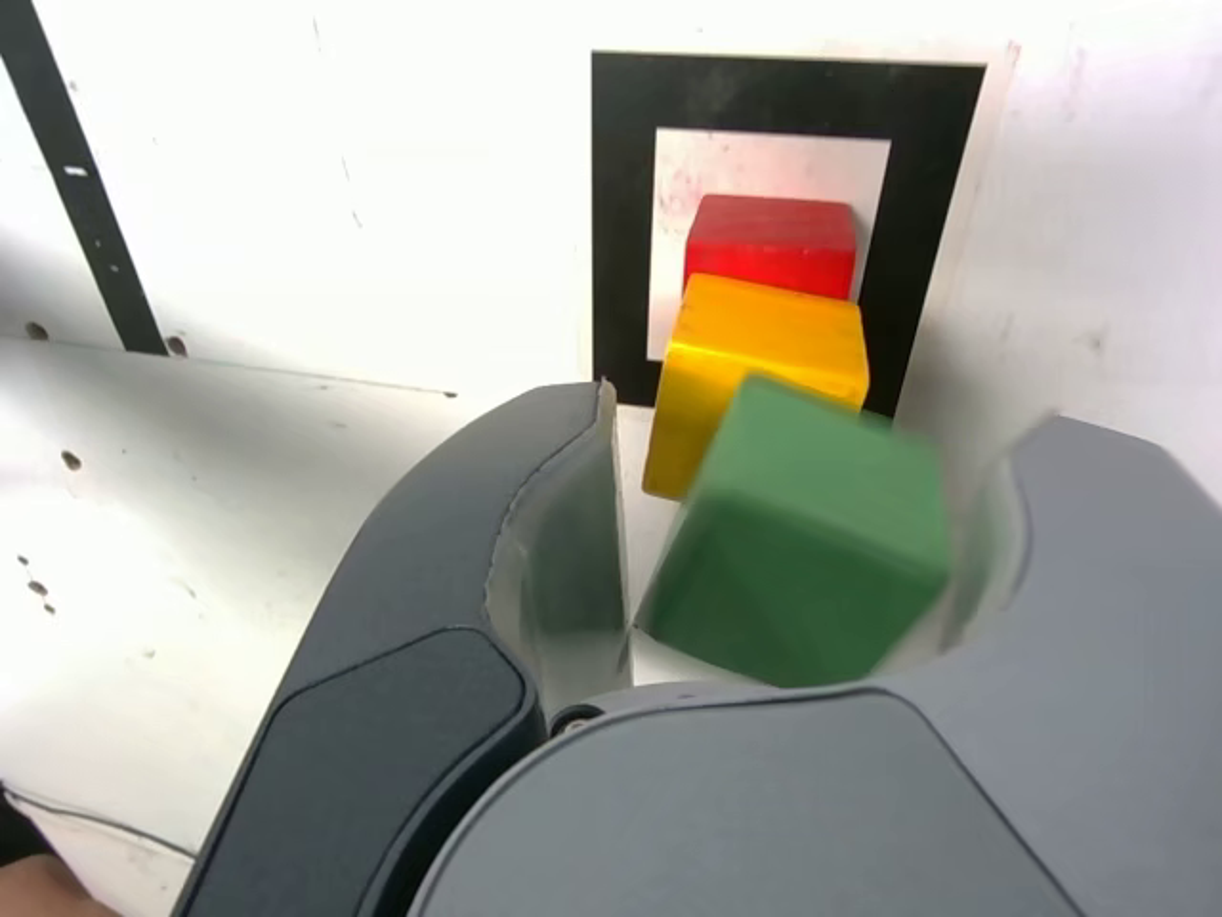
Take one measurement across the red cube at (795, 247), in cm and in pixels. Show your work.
True size ≈ 3.9 cm
Edge pixels: (689, 240), (856, 251)
Size in pixels = √((856 - 689)² + (251 - 240)²) = 167 px
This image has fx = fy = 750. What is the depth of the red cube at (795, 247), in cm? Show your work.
Distance = focal length × true size / size in pixels = 750 × 3.9 / 167 = 17.5 cm
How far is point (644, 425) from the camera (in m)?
0.257
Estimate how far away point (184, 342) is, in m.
0.282
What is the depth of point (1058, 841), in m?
0.051
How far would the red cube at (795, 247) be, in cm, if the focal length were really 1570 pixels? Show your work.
Distance = focal length × true size / size in pixels = 1570 × 3.9 / 167 = 36.7 cm
